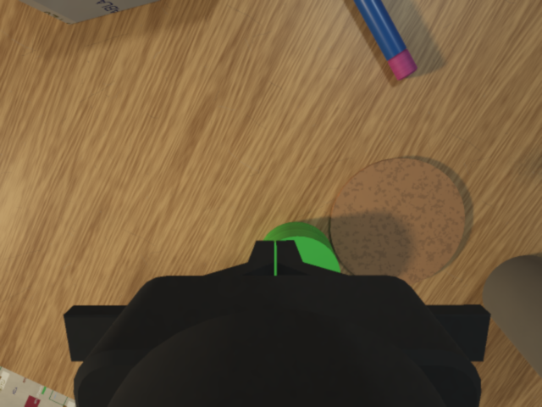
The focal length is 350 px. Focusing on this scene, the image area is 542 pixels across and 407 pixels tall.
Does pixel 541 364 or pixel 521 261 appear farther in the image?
pixel 521 261

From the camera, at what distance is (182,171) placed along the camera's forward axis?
0.240 meters

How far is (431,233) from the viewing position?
0.240 m

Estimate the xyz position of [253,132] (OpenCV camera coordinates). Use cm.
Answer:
(-1.2, -4.7, 23.3)

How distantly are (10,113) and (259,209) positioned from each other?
0.178 m

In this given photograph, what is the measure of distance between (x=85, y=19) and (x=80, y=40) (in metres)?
0.013

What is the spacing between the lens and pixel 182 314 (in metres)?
0.074

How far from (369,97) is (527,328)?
0.164 meters

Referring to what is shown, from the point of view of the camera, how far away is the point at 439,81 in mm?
223

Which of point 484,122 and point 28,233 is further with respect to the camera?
point 28,233

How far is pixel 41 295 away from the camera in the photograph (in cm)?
26.3

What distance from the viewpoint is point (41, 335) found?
27.0cm

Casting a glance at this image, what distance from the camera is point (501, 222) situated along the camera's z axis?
24.2 centimetres

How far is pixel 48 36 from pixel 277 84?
0.488 feet

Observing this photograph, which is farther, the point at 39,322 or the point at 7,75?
the point at 39,322

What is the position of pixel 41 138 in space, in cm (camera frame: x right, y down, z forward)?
(-15.5, -4.4, 23.7)

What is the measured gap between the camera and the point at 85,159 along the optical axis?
24.0 centimetres

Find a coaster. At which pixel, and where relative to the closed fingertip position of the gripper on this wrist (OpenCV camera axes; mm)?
(397, 220), offset (84, -12, 82)
